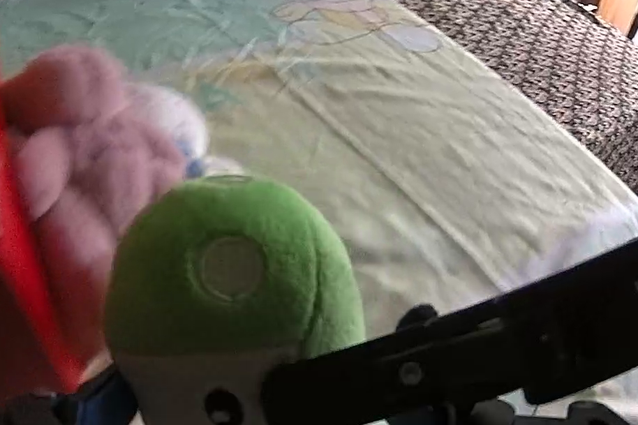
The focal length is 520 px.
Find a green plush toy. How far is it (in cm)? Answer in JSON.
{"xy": [244, 338], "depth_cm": 11.3}
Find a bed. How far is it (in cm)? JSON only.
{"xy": [391, 114], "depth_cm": 41.3}
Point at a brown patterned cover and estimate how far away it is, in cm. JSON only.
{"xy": [565, 58], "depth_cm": 80.3}
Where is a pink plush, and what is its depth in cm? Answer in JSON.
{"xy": [91, 156], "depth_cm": 23.2}
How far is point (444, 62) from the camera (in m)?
0.478
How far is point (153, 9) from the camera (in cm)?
52.3
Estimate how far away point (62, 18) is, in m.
0.513
